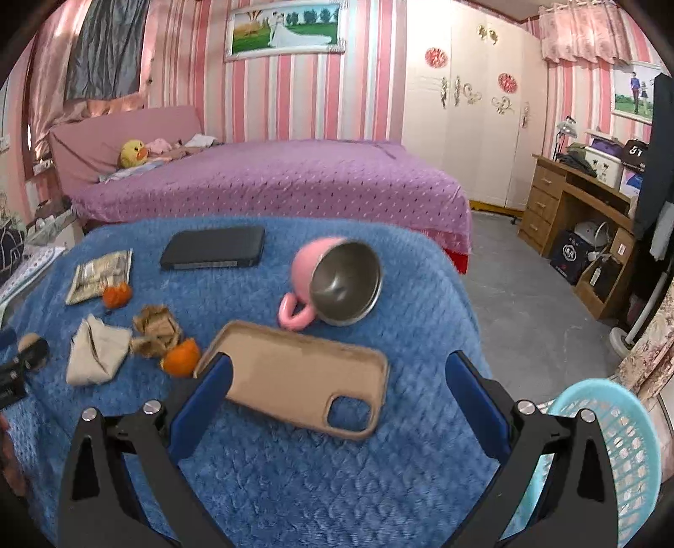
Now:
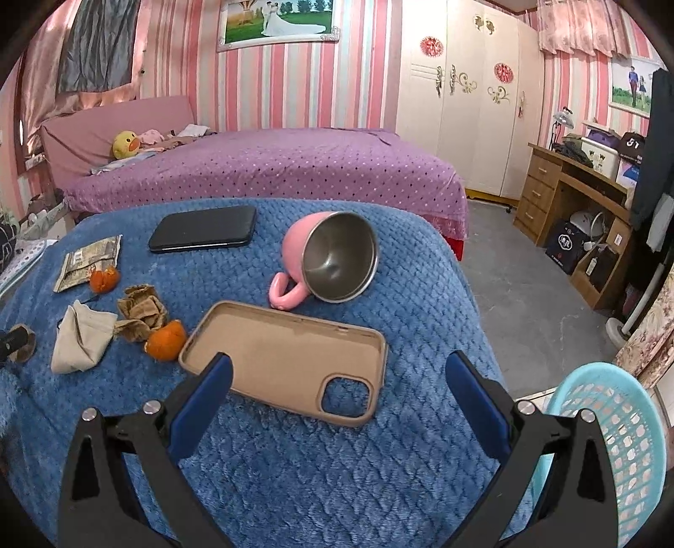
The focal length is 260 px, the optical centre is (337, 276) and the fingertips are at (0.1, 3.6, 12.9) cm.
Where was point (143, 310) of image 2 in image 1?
[159, 328]
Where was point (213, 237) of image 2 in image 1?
[223, 256]
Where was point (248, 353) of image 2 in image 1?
[259, 370]
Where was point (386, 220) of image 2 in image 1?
[391, 241]
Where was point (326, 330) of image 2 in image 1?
[332, 350]
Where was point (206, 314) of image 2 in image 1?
[219, 333]
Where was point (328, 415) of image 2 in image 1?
[333, 429]
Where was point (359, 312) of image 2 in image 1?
[364, 334]
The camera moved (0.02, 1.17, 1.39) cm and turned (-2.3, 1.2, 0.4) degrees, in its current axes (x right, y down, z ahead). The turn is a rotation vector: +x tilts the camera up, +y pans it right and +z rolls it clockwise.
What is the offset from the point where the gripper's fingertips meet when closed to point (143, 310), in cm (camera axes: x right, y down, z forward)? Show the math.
Match in image 1: (159, 328)
Lens distortion: too large to triangulate
Estimated depth ~ 17.0 cm
Right of the camera ~ -16.1 cm
Down from the camera ~ 2.8 cm
From the fingertips = (right, down, depth) - fingertips = (-16.1, 2.8, 17.0) - (0.1, 3.6, 12.9) = (-16.2, -0.8, 4.1) cm
Between the fingers? no
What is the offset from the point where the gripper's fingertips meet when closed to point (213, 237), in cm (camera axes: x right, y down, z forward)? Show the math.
Match in image 1: (223, 256)
Lens distortion: small
Without the rotation = (223, 256) rotated by (2.3, -1.2, -0.4) degrees = (216, 246)
Shift in y = 246 - 237 = 9 px, too small to triangulate
Estimated depth ~ 29.5 cm
Right of the camera ~ -15.5 cm
Down from the camera ~ -4.9 cm
From the fingertips = (right, down, depth) - fingertips = (-15.5, -4.9, 29.5) - (0.1, 3.6, 12.9) = (-15.6, -8.5, 16.6) cm
Between the fingers? no
